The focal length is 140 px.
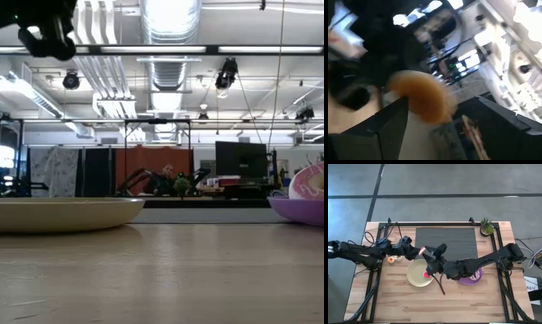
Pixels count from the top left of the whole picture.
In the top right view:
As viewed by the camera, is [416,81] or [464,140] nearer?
[416,81]

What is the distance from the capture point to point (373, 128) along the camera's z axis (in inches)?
2.39

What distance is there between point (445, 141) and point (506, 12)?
11.063 ft

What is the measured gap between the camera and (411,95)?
0.372 ft

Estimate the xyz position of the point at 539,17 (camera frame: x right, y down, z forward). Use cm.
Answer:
(201.3, -120.6, 283.7)

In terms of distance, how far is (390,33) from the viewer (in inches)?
7.12

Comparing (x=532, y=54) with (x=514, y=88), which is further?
(x=514, y=88)

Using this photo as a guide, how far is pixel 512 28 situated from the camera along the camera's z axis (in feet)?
11.750

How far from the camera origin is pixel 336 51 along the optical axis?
0.494 m

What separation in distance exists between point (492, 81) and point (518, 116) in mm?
4472

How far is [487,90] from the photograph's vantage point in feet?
13.978

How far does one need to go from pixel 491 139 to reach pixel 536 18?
3.624m

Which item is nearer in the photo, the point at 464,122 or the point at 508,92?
the point at 464,122

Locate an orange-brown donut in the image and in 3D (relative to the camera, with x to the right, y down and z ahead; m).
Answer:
[421, 100], at (-0.010, 0.016, 0.113)

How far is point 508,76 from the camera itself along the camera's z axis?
4.082 meters

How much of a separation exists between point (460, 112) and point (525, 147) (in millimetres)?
4100

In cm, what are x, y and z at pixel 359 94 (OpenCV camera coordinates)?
(-10.2, 2.0, 19.3)

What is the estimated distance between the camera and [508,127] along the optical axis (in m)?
0.073
